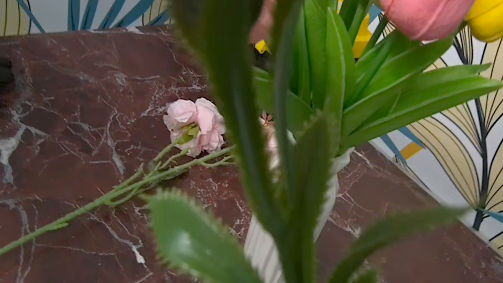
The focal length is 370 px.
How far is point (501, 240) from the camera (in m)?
0.561
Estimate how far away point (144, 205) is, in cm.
40.3
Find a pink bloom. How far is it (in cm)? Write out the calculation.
Location: (193, 121)
Edges: (187, 100), (203, 151)
Span in pixels = sqrt((203 - 187)^2 + (151 - 100)^2) = 53 px
Actual span ≈ 6.4 cm
Distance from the camera = focal length * actual span / span in pixels = 370 * 6.4 / 53 = 44.7 cm
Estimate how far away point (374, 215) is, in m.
0.504
